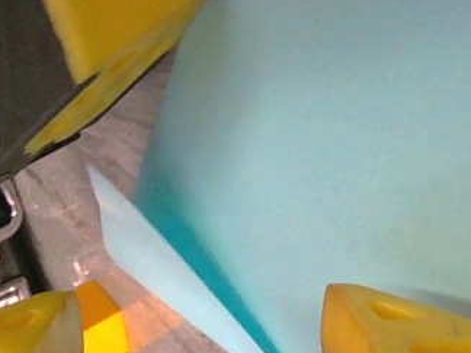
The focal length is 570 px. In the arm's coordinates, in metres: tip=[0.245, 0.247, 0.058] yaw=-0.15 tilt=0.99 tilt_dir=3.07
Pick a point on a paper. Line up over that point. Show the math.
Paper: at (374, 125)
Where the gripper would land: (377, 218)
Error right in the image: about -0.004 m
Error up in the image: about 0.020 m
Image right, in the arm's axes = (cos(yaw), sin(yaw)) = (cos(-0.15), sin(-0.15)) = (0.989, -0.149)
Image up, in the arm's axes = (-sin(yaw), cos(yaw)) = (0.149, 0.989)
Move = error right * image right + error up * image up = -0.004 * (0.989, -0.149) + 0.020 * (0.149, 0.989) = (-0.001, 0.020) m
New position = tip + move = (0.245, 0.247) + (-0.001, 0.020) = (0.244, 0.267) m
Length of the move = sqrt((-0.001)^2 + 0.020^2) = 0.02002 m
Lined up already (within 0.02 m)? 0.02002 >= 0.02, so no
